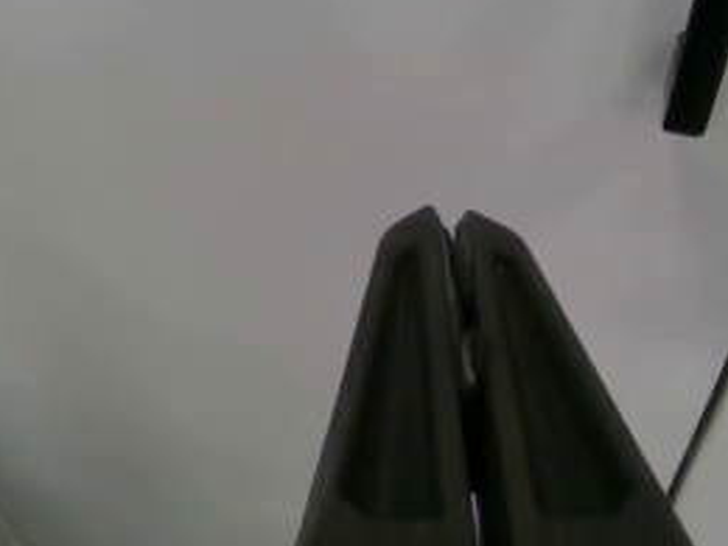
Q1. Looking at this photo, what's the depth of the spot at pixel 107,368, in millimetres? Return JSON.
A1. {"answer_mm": 446}

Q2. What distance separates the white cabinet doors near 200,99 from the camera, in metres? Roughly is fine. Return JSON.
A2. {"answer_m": 0.30}

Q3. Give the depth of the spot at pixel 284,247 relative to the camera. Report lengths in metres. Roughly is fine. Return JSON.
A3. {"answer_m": 0.34}

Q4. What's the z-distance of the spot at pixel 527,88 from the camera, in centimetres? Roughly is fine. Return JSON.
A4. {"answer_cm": 26}

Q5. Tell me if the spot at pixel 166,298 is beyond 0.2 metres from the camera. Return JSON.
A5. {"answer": true}

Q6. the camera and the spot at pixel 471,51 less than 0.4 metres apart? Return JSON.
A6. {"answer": true}

